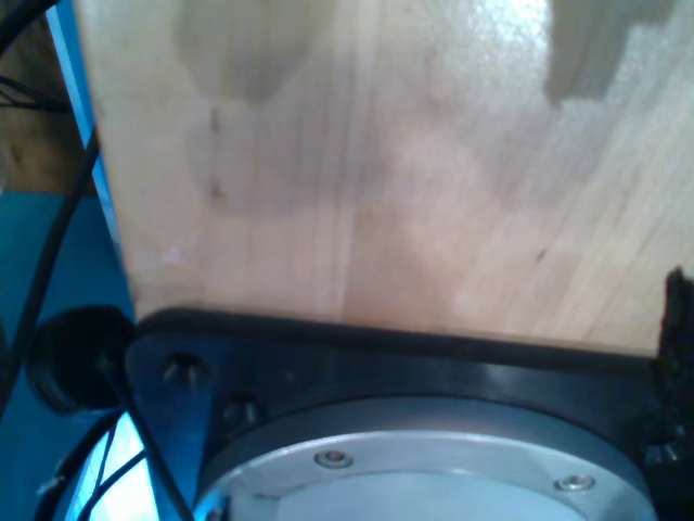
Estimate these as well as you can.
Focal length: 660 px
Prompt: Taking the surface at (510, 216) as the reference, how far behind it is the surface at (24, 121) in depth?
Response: about 1009 mm

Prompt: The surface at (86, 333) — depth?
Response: about 146 mm

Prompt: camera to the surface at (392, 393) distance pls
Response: about 143 mm

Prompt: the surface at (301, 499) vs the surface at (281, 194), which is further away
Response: the surface at (301, 499)

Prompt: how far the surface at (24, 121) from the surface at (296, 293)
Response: about 1152 mm

